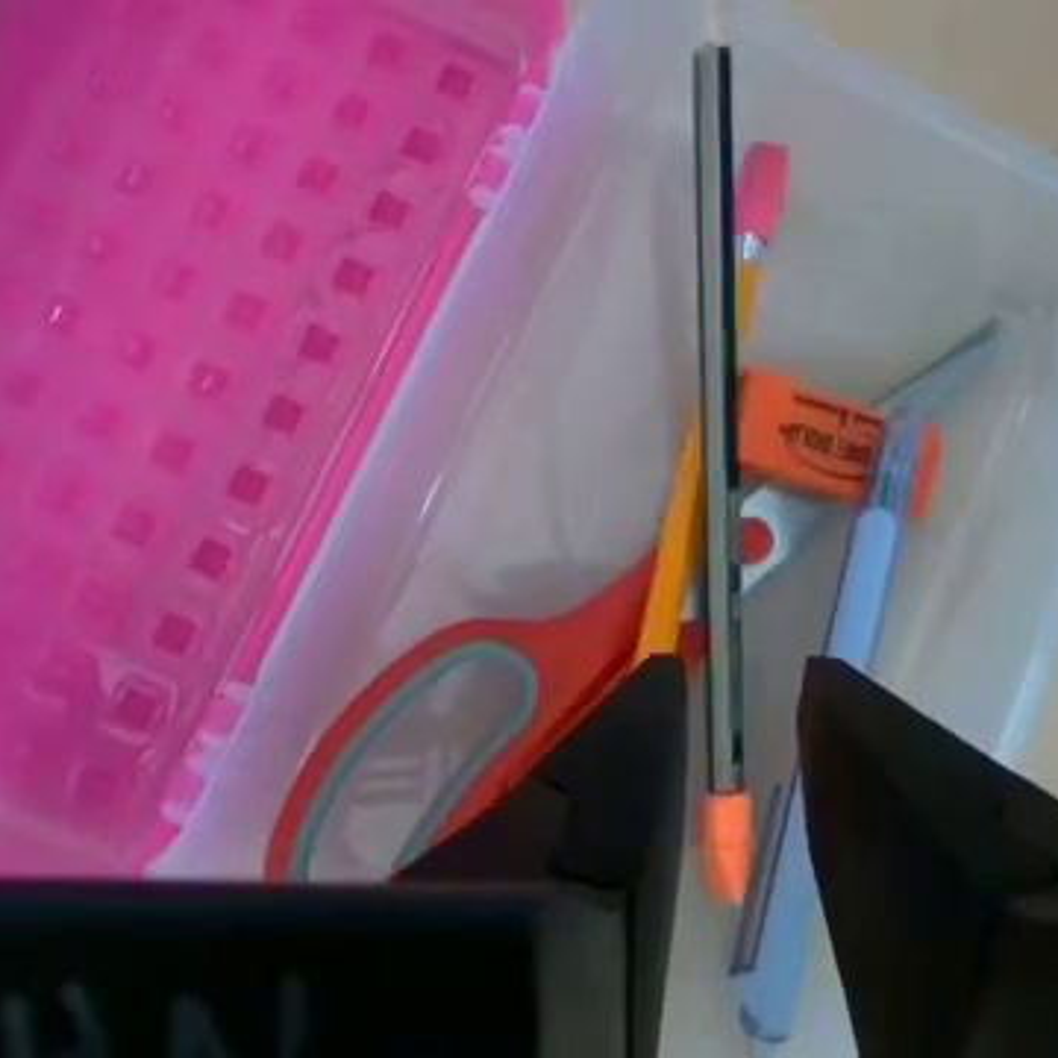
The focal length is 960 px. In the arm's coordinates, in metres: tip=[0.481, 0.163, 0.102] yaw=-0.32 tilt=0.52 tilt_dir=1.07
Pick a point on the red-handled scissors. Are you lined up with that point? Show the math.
Red-handled scissors: at (418, 759)
Spot straight below the gripper: (658, 698)
Offset right in the image ≈ -0.052 m
Offset up in the image ≈ -0.013 m
Image right, in the arm's axes = (cos(yaw), sin(yaw)) = (cos(-0.32), sin(-0.32)) = (0.949, -0.315)
Image up, in the arm's axes = (-sin(yaw), cos(yaw)) = (0.315, 0.949)
Move = offset right × image right + offset up × image up = -0.052 × (0.949, -0.315) + (-0.013) × (0.315, 0.949) = (-0.053, 0.004) m
New position = tip + move = (0.481, 0.163) + (-0.053, 0.004) = (0.428, 0.167) m
Length of the move = √((-0.053)² + 0.004²) = 0.053 m
Lined up (within 0.02 m)? 0.053 ≥ 0.02, so no
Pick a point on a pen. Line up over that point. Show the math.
Pen: at (771, 953)
Spot straight below the gripper: (658, 698)
Offset right in the image ≈ 0.025 m
Offset up in the image ≈ -0.055 m
Image right, in the arm's axes = (cos(yaw), sin(yaw)) = (cos(-0.32), sin(-0.32)) = (0.949, -0.315)
Image up, in the arm's axes = (-sin(yaw), cos(yaw)) = (0.315, 0.949)
Move = offset right × image right + offset up × image up = 0.025 × (0.949, -0.315) + (-0.055) × (0.315, 0.949) = (0.006, -0.060) m
New position = tip + move = (0.481, 0.163) + (0.006, -0.060) = (0.487, 0.103) m
Length of the move = √(0.006² + (-0.060)²) = 0.060 m
Lined up already (within 0.02 m)? 0.060 ≥ 0.02, so no
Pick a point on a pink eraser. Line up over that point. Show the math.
Pink eraser: at (762, 166)
Spot straight below the gripper: (658, 698)
Offset right in the image ≈ 0.023 m
Offset up in the image ≈ 0.119 m
Image right, in the arm's axes = (cos(yaw), sin(yaw)) = (cos(-0.32), sin(-0.32)) = (0.949, -0.315)
Image up, in the arm's axes = (-sin(yaw), cos(yaw)) = (0.315, 0.949)
Move = offset right × image right + offset up × image up = 0.023 × (0.949, -0.315) + 0.119 × (0.315, 0.949) = (0.059, 0.106) m
New position = tip + move = (0.481, 0.163) + (0.059, 0.106) = (0.540, 0.269) m
Length of the move = √(0.059² + 0.106²) = 0.121 m
Lined up already (within 0.02 m)? 0.121 ≥ 0.02, so no
